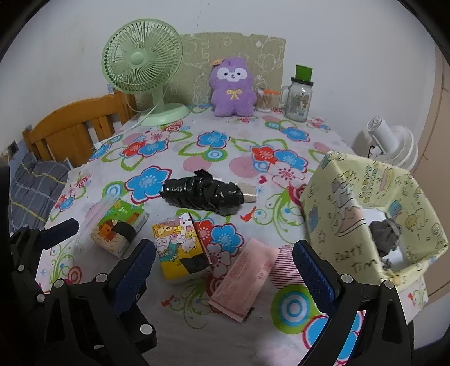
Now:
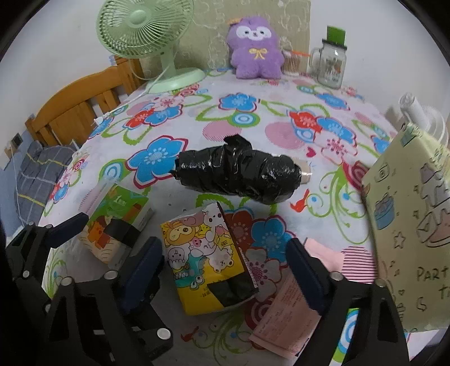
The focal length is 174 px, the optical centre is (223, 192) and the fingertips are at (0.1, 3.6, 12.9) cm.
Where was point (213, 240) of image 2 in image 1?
[185, 234]
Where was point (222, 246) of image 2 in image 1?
[190, 237]
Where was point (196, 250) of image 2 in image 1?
[174, 240]
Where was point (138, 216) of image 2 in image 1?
[136, 221]
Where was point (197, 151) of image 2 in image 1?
[177, 180]
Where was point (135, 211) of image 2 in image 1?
[134, 217]
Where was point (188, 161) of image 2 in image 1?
[171, 186]
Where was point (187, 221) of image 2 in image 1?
[169, 224]
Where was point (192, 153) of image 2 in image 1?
[173, 181]
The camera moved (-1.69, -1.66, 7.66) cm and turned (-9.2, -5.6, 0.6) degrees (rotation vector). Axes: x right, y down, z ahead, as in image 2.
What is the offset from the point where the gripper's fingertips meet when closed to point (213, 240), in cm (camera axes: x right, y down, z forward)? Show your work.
Same point in image 1: (185, 234)
Lens distortion: small
With the camera's turn undone = (185, 234) rotated by (9.2, 5.6, -0.6) degrees = (204, 205)
Disparity in y = 205 - 240 = -35 px
Pixels from centre = 205 - 192 = 13 px
Depth = (focal length · move down - pixels from centre · move ahead) / disparity = (174 · (-1.66) - 13 · 7.66) / (-35) = (-288.84 - 99.58) / (-35) = -388.42 / (-35) = 11.1 cm
Right of the camera = (x - centre x) · depth / focal length = (213 - 223) · 11.1 / 174 = -0.6 cm
Down from the camera = (y - centre y) · depth / focal length = (240 - 192) · 11.1 / 174 = 3.1 cm
Offset = (right, down, depth) - fingertips = (-0.6, 3.1, 11.1) - (0.1, 3.6, 12.9) = (-0.7, -0.5, -1.8) cm
Is that point where the fingertips would close? yes
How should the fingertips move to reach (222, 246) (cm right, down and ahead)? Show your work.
Same point in image 1: (190, 237)
Lens distortion: small
With the camera's turn undone = (190, 237) rotated by (9.2, 5.6, -0.6) degrees = (208, 208)
Disparity in y = 208 - 246 = -38 px
Pixels from centre = 208 - 192 = 16 px
Depth = (focal length · move down - pixels from centre · move ahead) / disparity = (174 · (-1.66) - 16 · 7.66) / (-38) = (-288.84 - 122.56) / (-38) = -411.4 / (-38) = 10.8 cm
Right of the camera = (x - centre x) · depth / focal length = (222 - 223) · 10.8 / 174 = -0.1 cm
Down from the camera = (y - centre y) · depth / focal length = (246 - 192) · 10.8 / 174 = 3.4 cm
Offset = (right, down, depth) - fingertips = (-0.1, 3.4, 10.8) - (0.1, 3.6, 12.9) = (-0.2, -0.2, -2.1) cm
Is that point where the fingertips would close? yes
